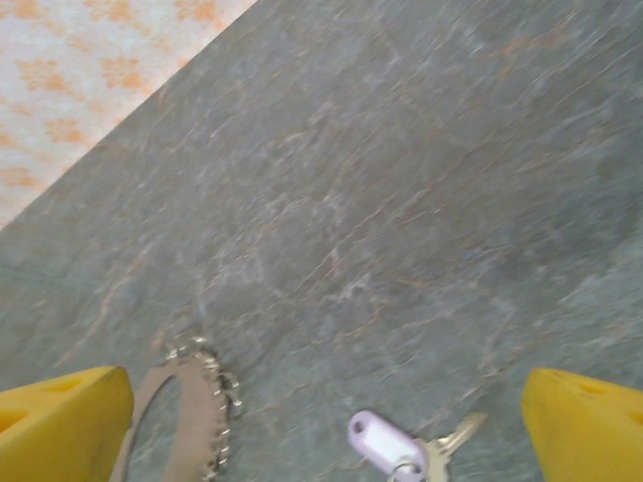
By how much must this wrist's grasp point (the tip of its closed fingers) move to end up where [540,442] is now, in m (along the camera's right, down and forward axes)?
(0.048, 0.011, -0.006)

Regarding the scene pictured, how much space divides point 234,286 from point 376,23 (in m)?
0.25

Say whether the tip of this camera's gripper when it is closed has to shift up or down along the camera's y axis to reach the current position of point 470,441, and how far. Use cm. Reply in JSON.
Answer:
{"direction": "down", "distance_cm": 6.6}

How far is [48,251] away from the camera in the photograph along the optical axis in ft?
1.83

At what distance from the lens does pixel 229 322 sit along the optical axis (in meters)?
0.31

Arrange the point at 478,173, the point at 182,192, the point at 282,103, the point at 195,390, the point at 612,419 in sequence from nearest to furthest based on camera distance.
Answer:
the point at 612,419 < the point at 478,173 < the point at 195,390 < the point at 282,103 < the point at 182,192

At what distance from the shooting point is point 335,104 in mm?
322

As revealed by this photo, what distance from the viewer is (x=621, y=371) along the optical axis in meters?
0.17

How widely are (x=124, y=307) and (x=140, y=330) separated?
0.04 metres

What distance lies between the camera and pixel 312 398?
25.0 cm

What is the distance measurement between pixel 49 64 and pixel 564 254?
1.924 ft

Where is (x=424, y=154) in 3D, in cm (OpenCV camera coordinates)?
(6.6, -5.5, 26.0)

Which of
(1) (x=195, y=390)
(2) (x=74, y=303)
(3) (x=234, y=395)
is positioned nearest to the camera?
(3) (x=234, y=395)

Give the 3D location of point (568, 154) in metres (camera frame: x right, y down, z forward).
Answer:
(0.131, -0.045, 0.210)

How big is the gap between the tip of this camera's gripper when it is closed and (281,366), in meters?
0.19

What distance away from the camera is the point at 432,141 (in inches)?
10.23

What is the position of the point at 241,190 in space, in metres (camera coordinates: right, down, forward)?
(-0.076, -0.043, 0.355)

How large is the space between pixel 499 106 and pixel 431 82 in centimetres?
5.5

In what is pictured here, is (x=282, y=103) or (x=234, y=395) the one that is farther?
(x=282, y=103)

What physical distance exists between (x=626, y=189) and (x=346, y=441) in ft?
0.66

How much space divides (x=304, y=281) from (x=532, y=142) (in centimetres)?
17.0

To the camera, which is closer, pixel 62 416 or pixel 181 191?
pixel 62 416

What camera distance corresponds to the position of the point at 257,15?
43.6cm

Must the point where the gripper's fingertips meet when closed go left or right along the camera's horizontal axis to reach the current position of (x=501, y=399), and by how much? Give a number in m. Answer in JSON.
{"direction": "right", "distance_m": 0.087}

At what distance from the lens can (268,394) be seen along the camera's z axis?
270 mm

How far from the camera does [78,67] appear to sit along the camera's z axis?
0.49 metres

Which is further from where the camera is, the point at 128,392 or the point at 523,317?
the point at 523,317
